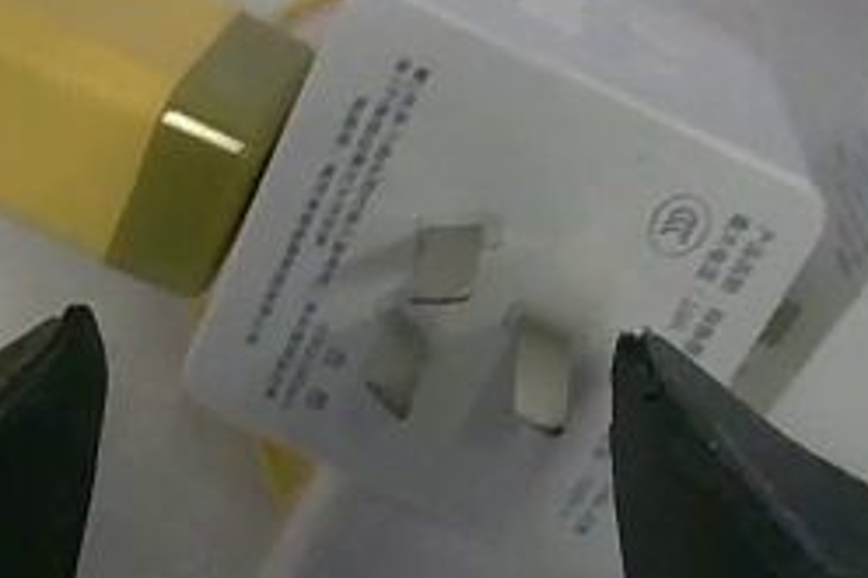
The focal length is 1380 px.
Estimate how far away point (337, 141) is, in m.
0.154
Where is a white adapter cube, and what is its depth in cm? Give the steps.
Location: (533, 166)
Opposite edges: (288, 131), (739, 356)
Apparent size = √((739 − 288)² + (356 − 131)²) = 504 px
Real size ≈ 5.8 cm
Depth = focal length × real size ÷ apparent size = 1380 × 5.8 ÷ 504 = 15.9 cm
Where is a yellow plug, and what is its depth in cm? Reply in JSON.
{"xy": [89, 96], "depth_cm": 16.1}
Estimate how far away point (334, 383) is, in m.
0.161
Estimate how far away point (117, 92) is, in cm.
16.1
